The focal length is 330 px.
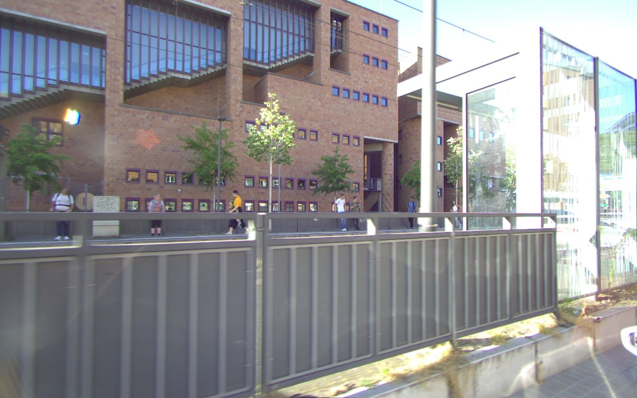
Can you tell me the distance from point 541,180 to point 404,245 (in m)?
8.14

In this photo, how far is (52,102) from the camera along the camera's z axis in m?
23.7

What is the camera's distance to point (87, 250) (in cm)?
902

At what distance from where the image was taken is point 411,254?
9.18 metres

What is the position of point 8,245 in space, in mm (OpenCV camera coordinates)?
(-7989, 1084, 8356)

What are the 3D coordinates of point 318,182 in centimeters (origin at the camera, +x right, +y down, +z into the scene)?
(-27, -171, 3039)

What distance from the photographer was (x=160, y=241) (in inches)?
397

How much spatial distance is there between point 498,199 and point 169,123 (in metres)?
47.8

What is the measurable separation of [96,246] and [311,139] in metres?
22.6

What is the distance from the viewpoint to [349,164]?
32116mm

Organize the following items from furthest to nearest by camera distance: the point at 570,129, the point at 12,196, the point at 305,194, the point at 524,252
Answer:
the point at 305,194
the point at 12,196
the point at 570,129
the point at 524,252

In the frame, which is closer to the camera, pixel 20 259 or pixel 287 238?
pixel 20 259

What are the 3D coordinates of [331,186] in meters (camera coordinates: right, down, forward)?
(0.95, -1.21, 27.88)

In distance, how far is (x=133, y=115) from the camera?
23051 millimetres

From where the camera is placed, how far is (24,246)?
27.9ft

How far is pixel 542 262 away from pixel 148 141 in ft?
83.8

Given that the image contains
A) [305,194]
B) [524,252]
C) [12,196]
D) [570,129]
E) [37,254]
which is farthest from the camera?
[305,194]

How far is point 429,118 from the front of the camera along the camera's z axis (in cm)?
244

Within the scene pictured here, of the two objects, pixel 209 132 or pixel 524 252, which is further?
pixel 209 132

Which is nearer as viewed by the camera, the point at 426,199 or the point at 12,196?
the point at 426,199

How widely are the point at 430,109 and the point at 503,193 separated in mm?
57006

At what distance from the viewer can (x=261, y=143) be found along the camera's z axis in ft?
43.7

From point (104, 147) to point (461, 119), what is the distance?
81.0ft
